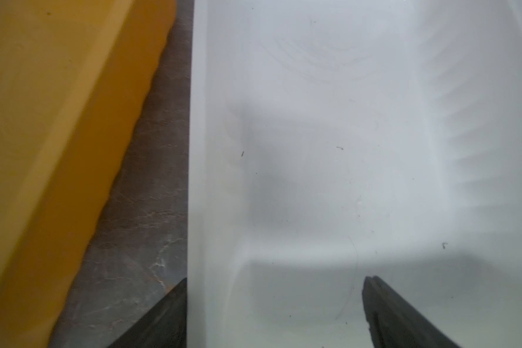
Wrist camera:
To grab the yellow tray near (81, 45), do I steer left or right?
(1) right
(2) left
(2)
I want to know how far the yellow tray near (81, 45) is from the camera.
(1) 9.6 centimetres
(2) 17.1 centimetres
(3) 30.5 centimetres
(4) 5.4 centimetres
(2)
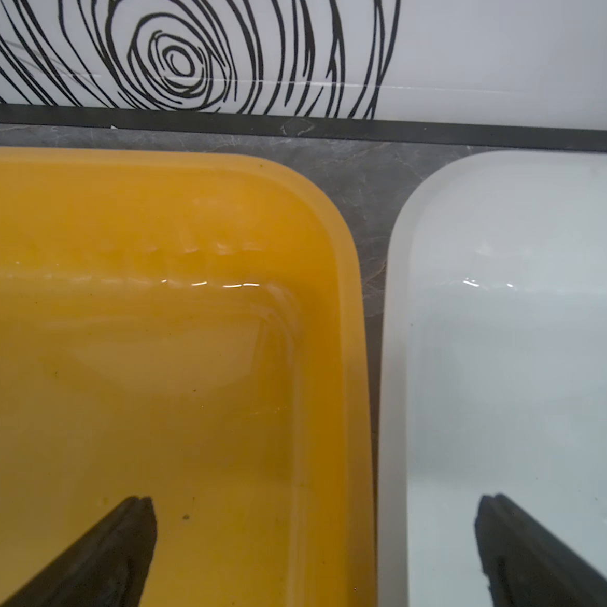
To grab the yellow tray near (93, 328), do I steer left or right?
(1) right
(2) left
(2)
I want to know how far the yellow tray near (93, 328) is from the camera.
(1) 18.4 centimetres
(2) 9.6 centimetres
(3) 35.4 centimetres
(1)
